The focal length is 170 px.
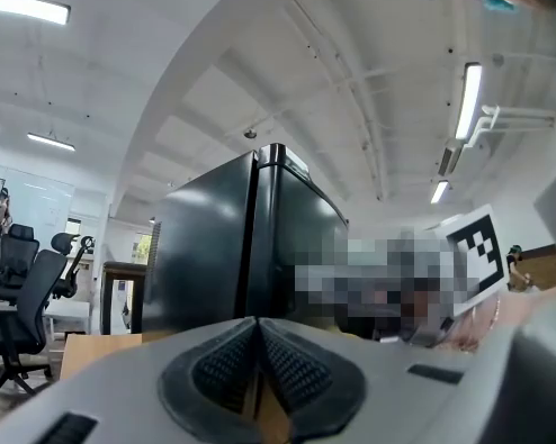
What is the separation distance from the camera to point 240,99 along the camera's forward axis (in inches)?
106.32

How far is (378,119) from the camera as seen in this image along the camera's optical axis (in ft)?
8.56

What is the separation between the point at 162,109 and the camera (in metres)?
1.06

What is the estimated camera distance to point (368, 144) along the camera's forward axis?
3.11m

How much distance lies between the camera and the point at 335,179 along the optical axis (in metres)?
5.16

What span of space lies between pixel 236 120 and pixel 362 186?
434.9 centimetres

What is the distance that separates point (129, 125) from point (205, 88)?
201.2 cm

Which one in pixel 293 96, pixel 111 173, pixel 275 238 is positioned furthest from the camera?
pixel 111 173

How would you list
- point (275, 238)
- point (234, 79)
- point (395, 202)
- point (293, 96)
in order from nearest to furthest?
point (275, 238)
point (234, 79)
point (293, 96)
point (395, 202)

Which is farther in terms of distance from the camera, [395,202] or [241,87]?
[395,202]

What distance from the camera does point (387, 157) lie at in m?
3.64

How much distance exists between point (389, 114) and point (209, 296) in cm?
358.7

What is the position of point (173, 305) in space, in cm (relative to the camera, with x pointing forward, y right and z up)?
(23.5, -17.4, -14.0)

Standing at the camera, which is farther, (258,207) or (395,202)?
(395,202)

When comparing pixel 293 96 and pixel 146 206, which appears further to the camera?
pixel 146 206

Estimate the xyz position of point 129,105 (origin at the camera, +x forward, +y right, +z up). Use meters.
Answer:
(2.240, -2.772, 2.375)

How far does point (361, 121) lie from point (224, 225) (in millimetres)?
3258

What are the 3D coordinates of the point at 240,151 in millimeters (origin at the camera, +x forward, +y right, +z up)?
(4134, -931, 1828)

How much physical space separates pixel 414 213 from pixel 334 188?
2817mm

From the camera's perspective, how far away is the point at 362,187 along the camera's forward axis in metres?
5.51

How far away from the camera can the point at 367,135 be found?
9.300 ft

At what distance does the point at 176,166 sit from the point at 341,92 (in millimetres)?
4597

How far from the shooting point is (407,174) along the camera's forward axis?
409.2 centimetres
